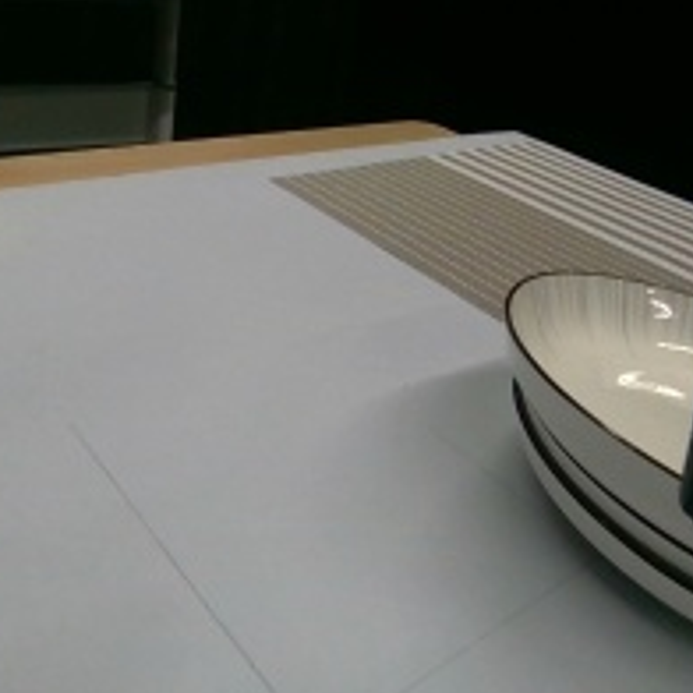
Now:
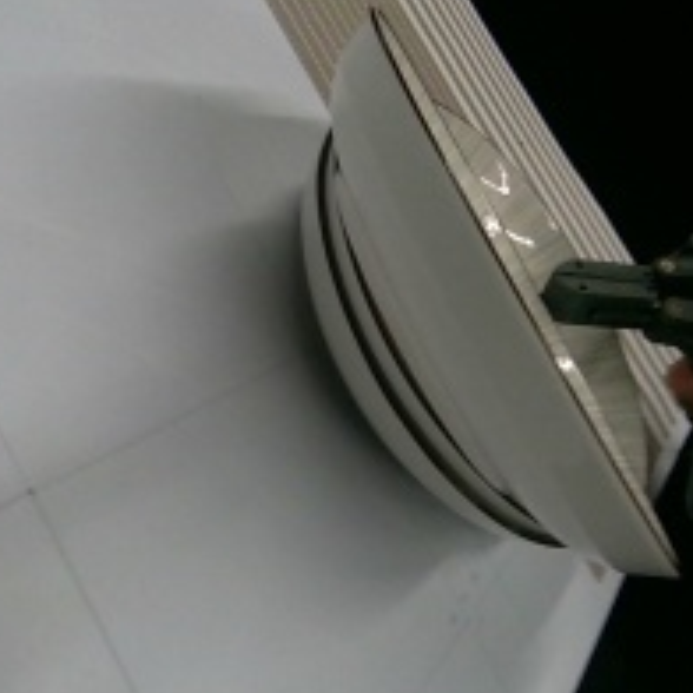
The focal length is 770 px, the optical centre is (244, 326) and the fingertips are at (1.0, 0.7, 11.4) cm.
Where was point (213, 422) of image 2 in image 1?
[498, 648]
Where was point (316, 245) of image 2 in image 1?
[536, 458]
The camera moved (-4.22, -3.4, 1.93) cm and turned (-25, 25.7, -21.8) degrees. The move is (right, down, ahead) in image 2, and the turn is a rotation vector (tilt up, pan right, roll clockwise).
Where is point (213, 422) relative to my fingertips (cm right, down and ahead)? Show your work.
Match in image 1: (498, 648)
Lens distortion: small
With the camera's turn undone = (498, 648) rotated by (25, -25.7, 21.8) degrees = (78, 295)
Parallax in x = 78 - 213 = -135 px
Pixels from centre = 78 - 244 = -166 px
Depth = (focal length × move right - pixels from centre × move ahead) / parallax = (770 × (-4.22) - (-166) × 1.93) / (-135) = (-3249.4 - (-320.38)) / (-135) = -2929.02 / (-135) = 21.7 cm
Right of the camera = (x - centre x) × depth / focal length = (213 - 244) × 21.7 / 770 = -0.9 cm
Down from the camera = (y - centre y) × depth / focal length = (422 - 326) × 21.7 / 770 = 2.7 cm
From the fingertips = (right, down, depth) - fingertips = (-0.9, 2.7, 21.7) - (1.0, 0.7, 11.4) = (-1.9, 2.0, 10.3) cm
If I closed now, would that point be between the fingertips? no
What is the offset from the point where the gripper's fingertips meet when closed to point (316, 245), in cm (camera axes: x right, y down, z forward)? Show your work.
Match in image 1: (536, 458)
Lens distortion: small
With the camera's turn undone = (536, 458) rotated by (25, -25.7, 21.8) degrees = (179, 151)
Parallax in x = 179 - 316 = -137 px
Pixels from centre = 179 - 244 = -65 px
Depth = (focal length × move right - pixels from centre × move ahead) / parallax = (770 × (-4.22) - (-65) × 1.93) / (-137) = (-3249.4 - (-125.45)) / (-137) = -3123.95 / (-137) = 22.8 cm
Right of the camera = (x - centre x) × depth / focal length = (316 - 244) × 22.8 / 770 = 2.1 cm
Down from the camera = (y - centre y) × depth / focal length = (245 - 326) × 22.8 / 770 = -2.4 cm
From the fingertips = (right, down, depth) - fingertips = (2.1, -2.4, 22.8) - (1.0, 0.7, 11.4) = (1.1, -3.1, 11.4) cm
If I closed now, would that point be between the fingertips? no
